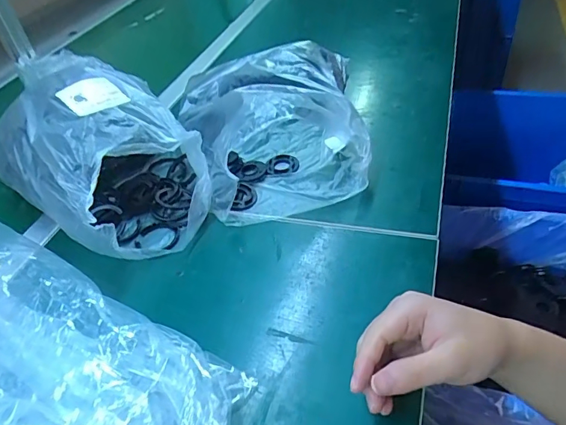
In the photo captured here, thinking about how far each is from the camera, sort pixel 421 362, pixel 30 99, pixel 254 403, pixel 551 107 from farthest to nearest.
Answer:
pixel 551 107 → pixel 30 99 → pixel 254 403 → pixel 421 362

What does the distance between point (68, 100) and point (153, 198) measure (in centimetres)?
14.2

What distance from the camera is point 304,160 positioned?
1.932 ft

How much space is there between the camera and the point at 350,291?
1.416 feet

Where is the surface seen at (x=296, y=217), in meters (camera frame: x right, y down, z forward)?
(0.016, 0.005, 0.513)

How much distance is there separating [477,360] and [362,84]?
1.664ft

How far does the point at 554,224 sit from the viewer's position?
0.87m

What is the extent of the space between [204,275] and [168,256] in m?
0.05

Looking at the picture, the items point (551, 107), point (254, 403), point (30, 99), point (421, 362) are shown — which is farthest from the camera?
point (551, 107)

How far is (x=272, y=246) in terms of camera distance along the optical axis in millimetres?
485

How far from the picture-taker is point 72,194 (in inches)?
17.52

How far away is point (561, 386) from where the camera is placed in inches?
13.64

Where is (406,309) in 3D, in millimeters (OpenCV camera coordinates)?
(90, 70, 324)

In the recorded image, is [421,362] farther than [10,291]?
No

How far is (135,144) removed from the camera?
0.48m

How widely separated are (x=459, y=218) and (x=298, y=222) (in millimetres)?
536

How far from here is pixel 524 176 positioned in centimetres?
122.0

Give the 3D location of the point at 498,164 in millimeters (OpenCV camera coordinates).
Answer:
(556, -123, 1161)

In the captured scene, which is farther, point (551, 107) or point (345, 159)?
point (551, 107)

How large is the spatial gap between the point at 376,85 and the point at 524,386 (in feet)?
1.61

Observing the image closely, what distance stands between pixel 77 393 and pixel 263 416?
0.14 m

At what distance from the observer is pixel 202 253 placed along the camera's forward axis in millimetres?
480

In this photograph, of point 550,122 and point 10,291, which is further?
point 550,122
